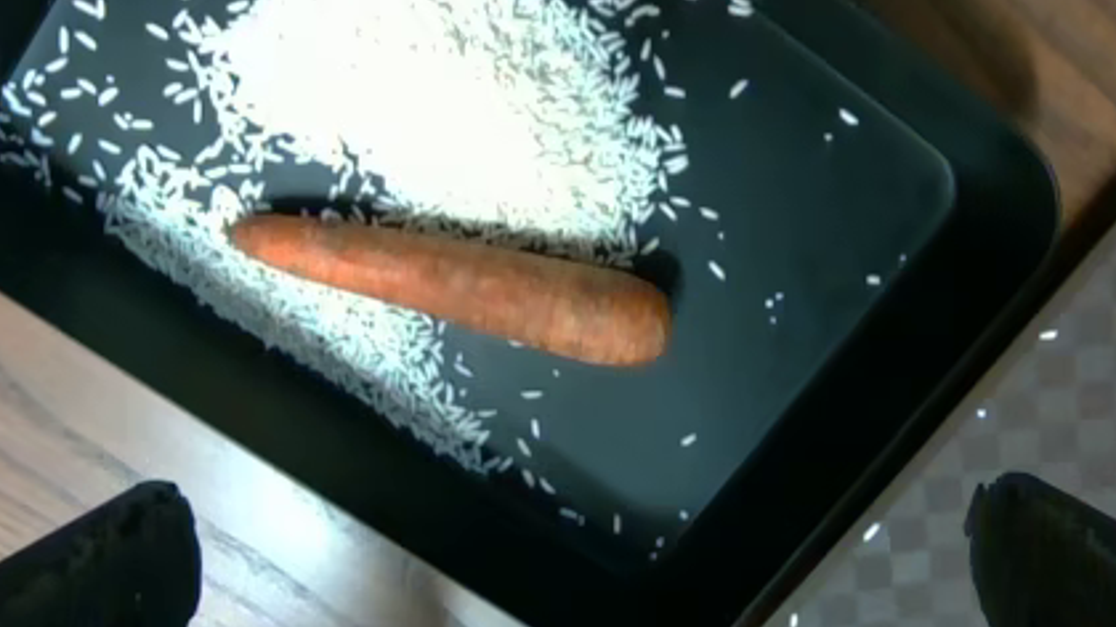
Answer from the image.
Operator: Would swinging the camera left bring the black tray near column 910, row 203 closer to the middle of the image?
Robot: no
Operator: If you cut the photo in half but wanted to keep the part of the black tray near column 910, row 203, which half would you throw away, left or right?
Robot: left
